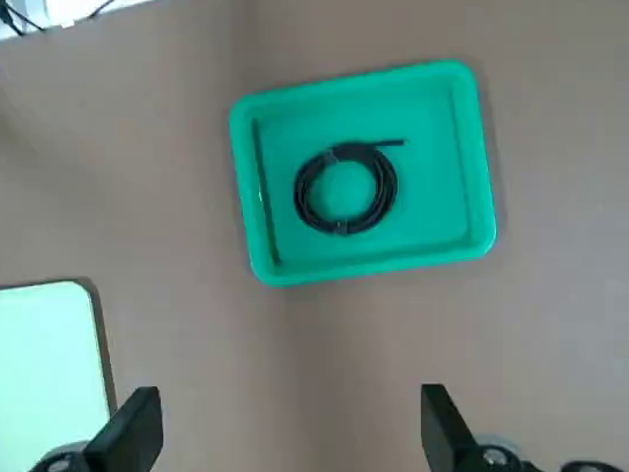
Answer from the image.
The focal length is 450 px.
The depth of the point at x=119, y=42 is 651 millimetres.
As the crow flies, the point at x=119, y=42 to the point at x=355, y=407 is 634 millimetres.
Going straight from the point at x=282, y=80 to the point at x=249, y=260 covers 262 millimetres.
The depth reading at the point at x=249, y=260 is 650 millimetres.
